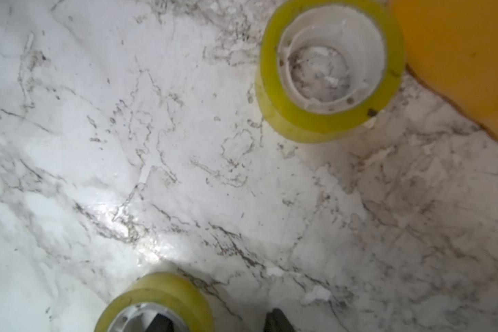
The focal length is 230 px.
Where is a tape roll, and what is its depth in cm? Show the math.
Location: (351, 25)
Edge pixels: (259, 69), (403, 69)
Span in pixels = 403 − 259 = 144 px
Real span ≈ 4.8 cm
Distance = focal length × real span ÷ span in pixels = 230 × 4.8 ÷ 144 = 7.7 cm
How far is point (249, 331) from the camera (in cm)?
9.8
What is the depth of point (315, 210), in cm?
9.6
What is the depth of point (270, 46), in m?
0.08
